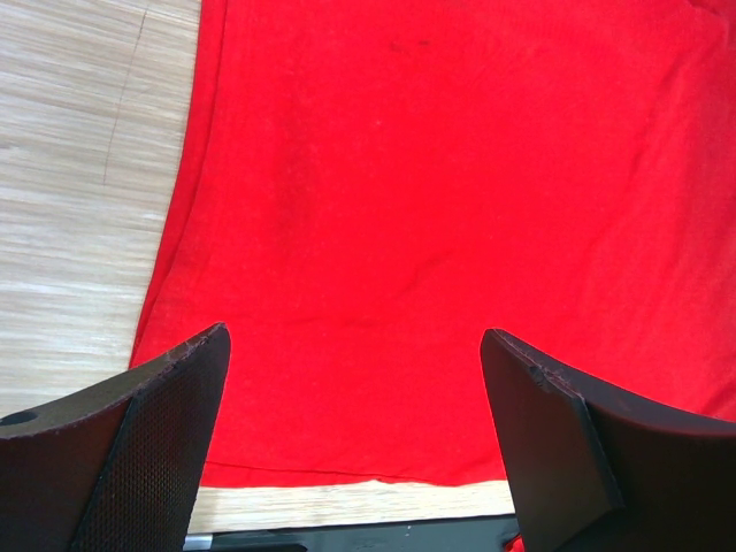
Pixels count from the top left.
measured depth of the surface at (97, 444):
72mm
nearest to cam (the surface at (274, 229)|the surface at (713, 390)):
the surface at (274, 229)
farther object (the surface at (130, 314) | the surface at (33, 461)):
the surface at (130, 314)
